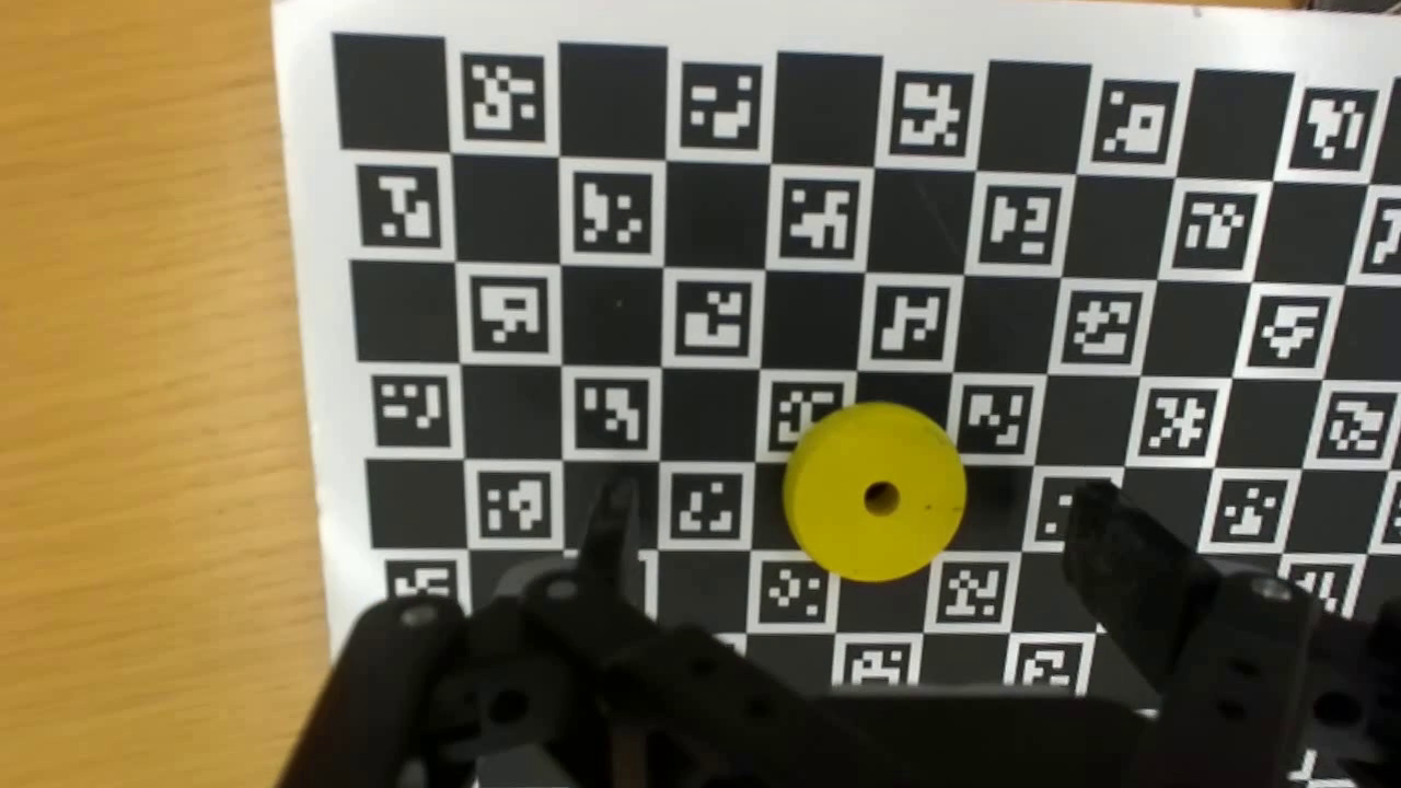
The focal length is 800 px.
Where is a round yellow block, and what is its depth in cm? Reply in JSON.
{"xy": [872, 477], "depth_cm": 15.8}
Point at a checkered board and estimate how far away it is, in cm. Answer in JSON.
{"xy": [683, 226], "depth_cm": 15.1}
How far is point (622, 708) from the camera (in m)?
0.093
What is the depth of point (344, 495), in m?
0.163
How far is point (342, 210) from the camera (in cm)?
14.8
